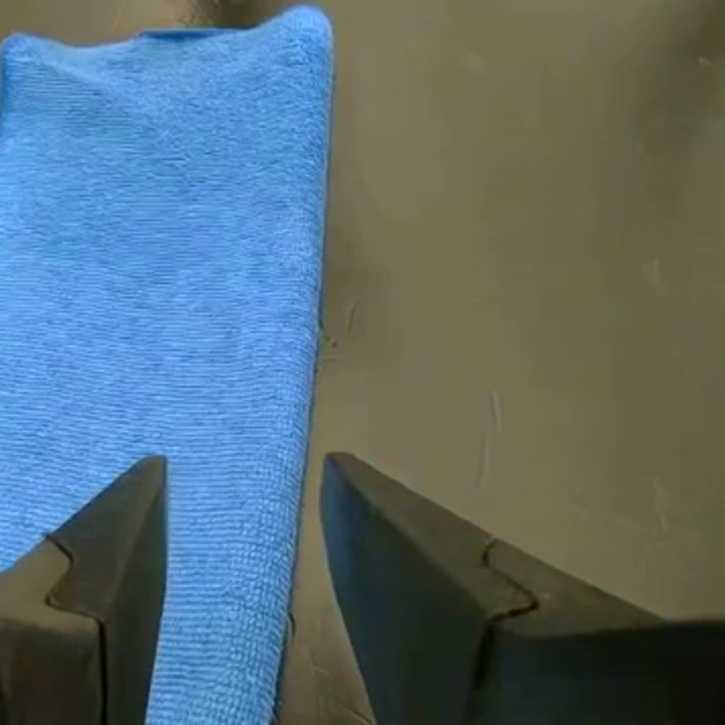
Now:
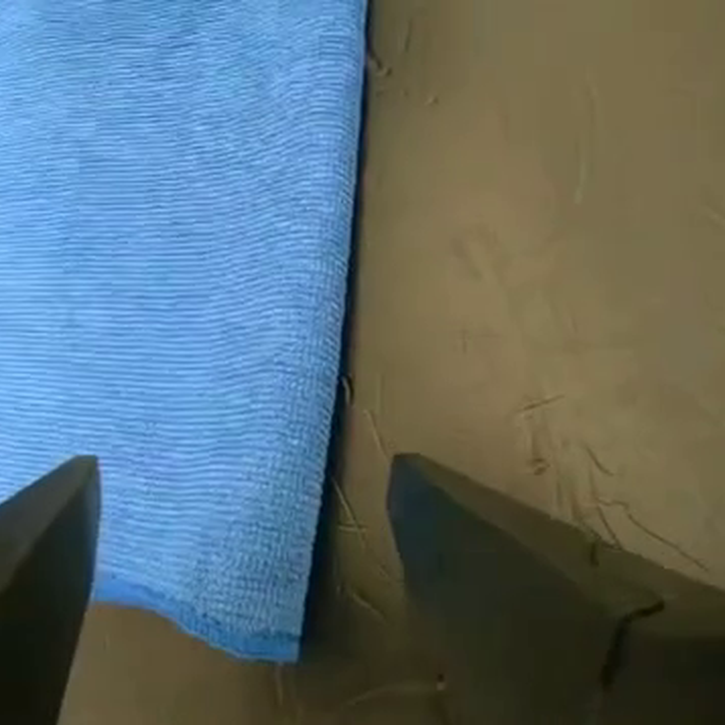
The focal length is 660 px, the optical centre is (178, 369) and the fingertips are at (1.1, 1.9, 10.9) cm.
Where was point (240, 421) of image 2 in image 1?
[200, 651]
